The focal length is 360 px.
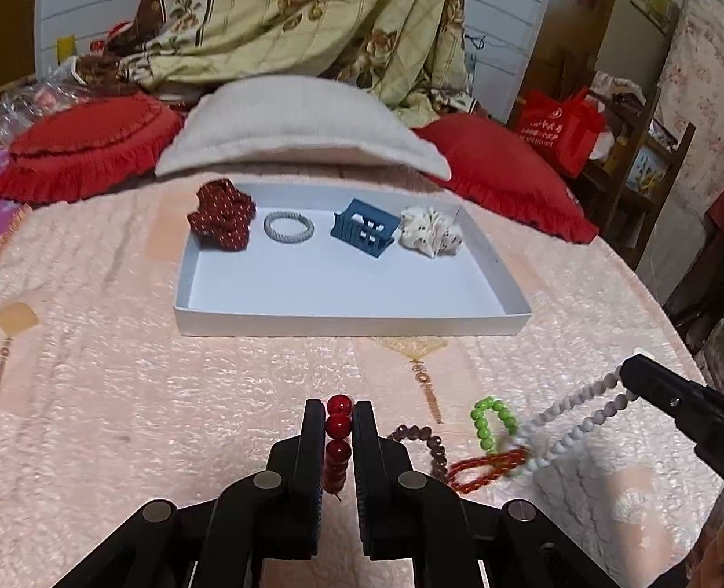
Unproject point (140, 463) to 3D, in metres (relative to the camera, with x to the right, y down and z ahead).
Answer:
(-0.145, 0.109, 0.182)

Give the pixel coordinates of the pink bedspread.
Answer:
(109, 413)

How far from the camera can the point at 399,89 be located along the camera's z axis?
3.160 ft

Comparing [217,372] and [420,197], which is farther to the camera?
[420,197]

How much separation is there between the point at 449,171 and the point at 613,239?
1.126 meters

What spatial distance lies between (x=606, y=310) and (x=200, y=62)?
99.9 centimetres

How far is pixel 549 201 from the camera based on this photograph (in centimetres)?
57.2

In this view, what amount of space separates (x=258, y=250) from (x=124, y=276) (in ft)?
0.464

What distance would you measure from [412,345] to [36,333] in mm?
350

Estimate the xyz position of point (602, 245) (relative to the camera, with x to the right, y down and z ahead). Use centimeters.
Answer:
(50.0, -11.2, 61.8)

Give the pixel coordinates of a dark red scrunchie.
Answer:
(222, 222)

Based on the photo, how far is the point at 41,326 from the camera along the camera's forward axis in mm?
227

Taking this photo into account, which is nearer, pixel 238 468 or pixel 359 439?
pixel 359 439

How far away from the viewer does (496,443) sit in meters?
0.258

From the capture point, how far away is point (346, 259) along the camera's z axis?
37.8 centimetres

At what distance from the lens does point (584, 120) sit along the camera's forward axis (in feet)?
3.215

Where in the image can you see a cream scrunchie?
(431, 231)

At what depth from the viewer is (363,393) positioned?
0.877 feet

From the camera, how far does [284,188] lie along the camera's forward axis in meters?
0.414

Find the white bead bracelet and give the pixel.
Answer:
(569, 422)

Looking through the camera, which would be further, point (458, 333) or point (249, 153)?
point (249, 153)

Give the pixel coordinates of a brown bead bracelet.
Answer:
(424, 446)

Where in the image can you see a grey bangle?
(286, 228)
